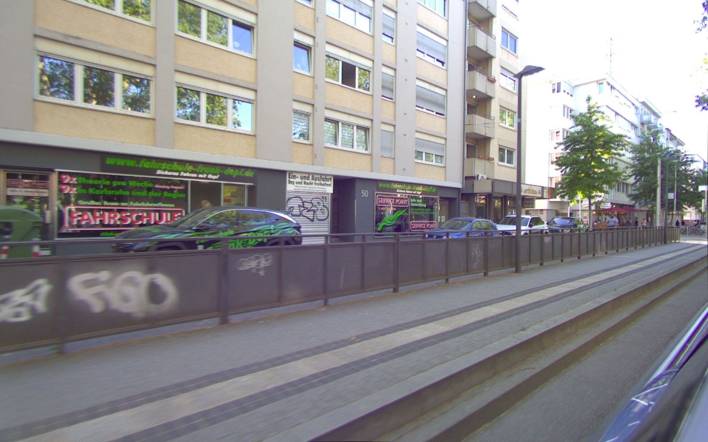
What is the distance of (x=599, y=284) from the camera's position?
6394 mm

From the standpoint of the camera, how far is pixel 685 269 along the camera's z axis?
30.9 feet

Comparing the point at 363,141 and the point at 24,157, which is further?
the point at 363,141

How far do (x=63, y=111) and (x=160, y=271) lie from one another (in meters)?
9.51

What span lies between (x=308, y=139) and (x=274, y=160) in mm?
2072

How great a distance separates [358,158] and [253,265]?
13557 mm

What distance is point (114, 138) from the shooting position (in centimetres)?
1098

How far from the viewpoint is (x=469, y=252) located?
7.31 m

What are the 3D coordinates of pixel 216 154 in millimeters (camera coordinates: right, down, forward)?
(-4650, -2111, 12814)

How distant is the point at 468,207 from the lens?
23.7 meters

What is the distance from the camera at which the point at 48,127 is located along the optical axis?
32.8ft

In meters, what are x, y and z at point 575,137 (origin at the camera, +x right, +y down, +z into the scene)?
(16.40, -5.54, 26.59)

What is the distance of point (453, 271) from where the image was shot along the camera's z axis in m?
6.97

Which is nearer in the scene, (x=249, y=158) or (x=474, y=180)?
(x=249, y=158)

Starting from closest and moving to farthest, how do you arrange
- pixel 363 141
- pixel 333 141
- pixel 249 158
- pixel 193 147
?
pixel 193 147
pixel 249 158
pixel 333 141
pixel 363 141

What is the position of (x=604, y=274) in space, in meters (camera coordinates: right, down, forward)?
(5.28, 1.15, 7.56)

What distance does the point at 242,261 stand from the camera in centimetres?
423

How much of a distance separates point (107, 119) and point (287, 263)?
31.3ft

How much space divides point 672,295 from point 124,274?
9.12 metres

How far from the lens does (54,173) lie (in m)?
10.4

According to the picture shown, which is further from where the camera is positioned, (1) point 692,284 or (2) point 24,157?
(2) point 24,157

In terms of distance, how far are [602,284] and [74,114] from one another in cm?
1338

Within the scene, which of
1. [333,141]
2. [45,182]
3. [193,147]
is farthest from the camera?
[333,141]
